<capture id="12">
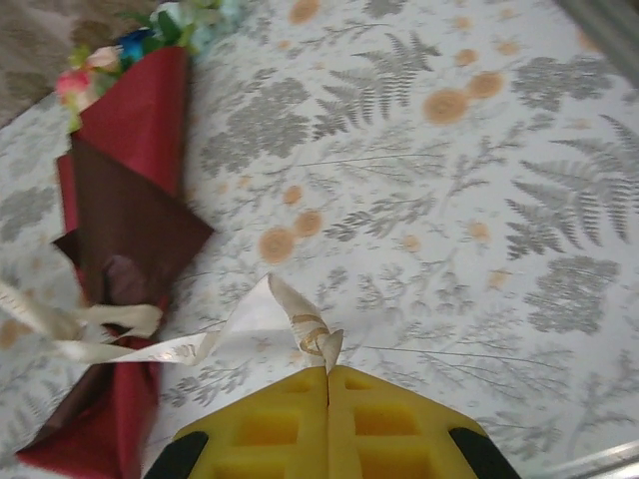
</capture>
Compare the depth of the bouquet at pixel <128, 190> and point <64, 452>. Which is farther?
bouquet at pixel <128, 190>

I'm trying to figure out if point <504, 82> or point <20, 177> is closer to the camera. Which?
point <504, 82>

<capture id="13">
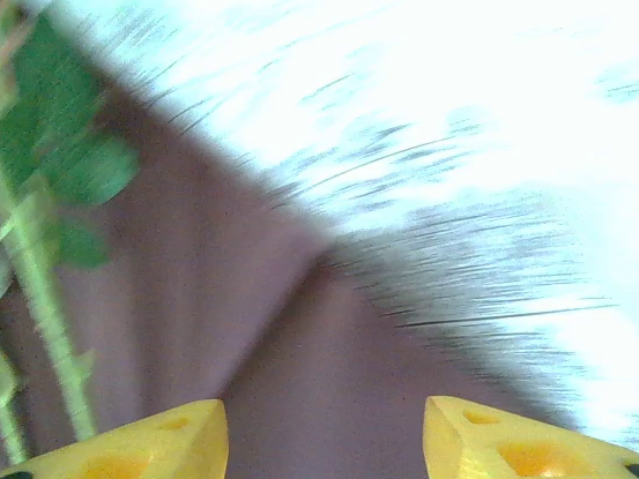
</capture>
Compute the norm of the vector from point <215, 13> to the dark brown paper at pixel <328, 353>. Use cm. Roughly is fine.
15

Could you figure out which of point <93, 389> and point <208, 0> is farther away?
point <93, 389>

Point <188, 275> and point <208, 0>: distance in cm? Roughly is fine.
12

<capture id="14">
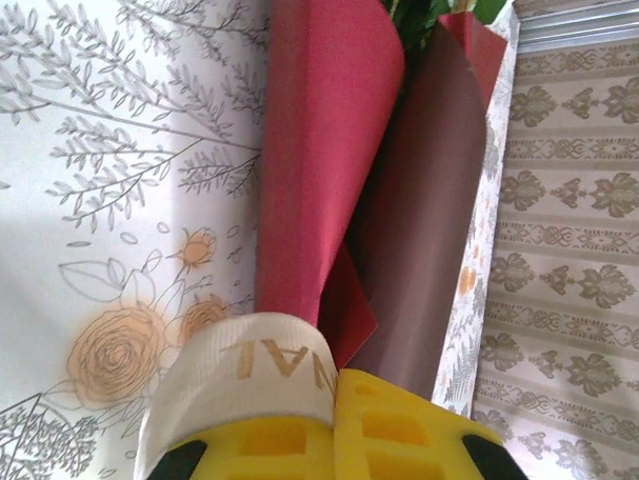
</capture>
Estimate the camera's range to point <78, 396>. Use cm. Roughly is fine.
16

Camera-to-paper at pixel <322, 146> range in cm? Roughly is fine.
16

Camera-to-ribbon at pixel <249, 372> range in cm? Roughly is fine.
7

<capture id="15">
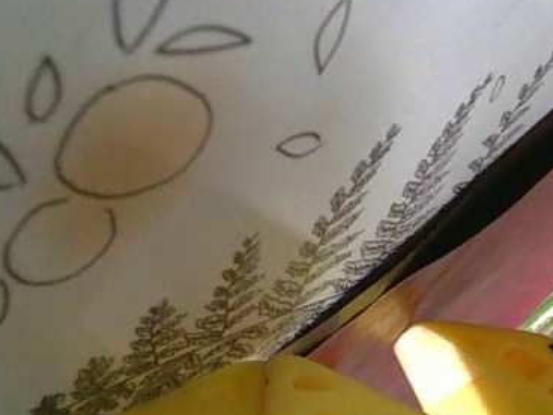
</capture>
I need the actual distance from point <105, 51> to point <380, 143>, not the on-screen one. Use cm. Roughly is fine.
4

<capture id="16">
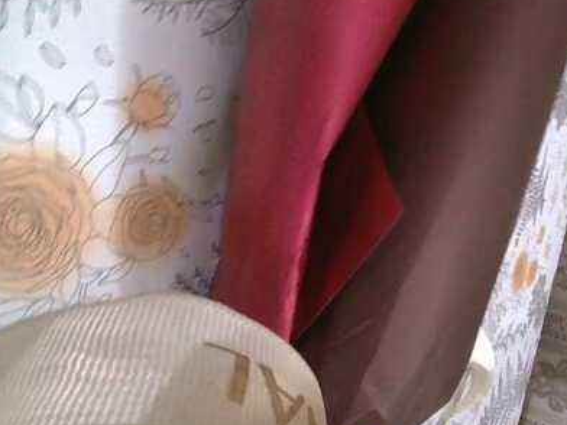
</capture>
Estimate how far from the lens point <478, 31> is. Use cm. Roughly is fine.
17

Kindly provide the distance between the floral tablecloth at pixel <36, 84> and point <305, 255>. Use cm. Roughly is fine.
9

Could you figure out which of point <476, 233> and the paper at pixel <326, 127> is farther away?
point <476, 233>

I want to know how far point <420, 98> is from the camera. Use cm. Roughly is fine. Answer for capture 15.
7

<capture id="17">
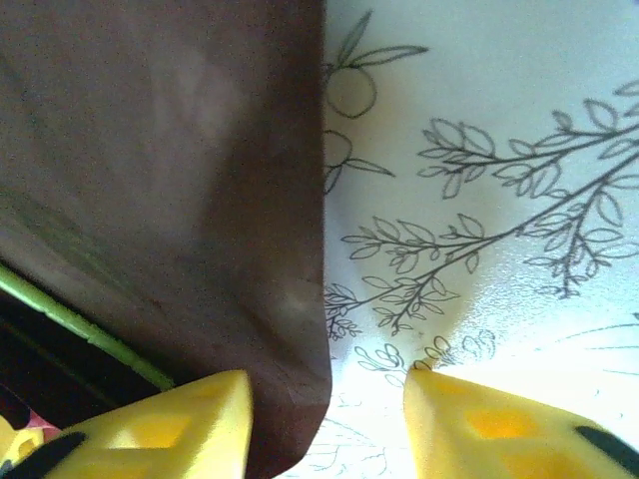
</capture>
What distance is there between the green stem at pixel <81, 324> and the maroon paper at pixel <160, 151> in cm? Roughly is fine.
9

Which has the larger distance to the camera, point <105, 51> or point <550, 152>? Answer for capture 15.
point <550, 152>

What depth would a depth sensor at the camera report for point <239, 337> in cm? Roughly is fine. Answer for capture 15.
8

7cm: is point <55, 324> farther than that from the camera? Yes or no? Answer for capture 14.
Yes.

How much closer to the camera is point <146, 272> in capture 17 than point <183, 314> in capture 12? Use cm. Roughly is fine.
32

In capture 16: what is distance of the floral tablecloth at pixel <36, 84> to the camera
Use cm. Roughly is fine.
16

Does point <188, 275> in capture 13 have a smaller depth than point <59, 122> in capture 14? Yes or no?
No.

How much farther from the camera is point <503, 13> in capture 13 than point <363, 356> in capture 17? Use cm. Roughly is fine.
6

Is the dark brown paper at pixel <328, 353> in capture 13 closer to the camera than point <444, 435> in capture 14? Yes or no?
No.

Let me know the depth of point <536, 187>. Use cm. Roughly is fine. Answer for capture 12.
33

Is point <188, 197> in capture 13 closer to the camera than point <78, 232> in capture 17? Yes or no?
No.

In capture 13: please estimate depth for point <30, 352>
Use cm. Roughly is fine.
24

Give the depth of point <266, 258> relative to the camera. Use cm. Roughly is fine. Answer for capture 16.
17

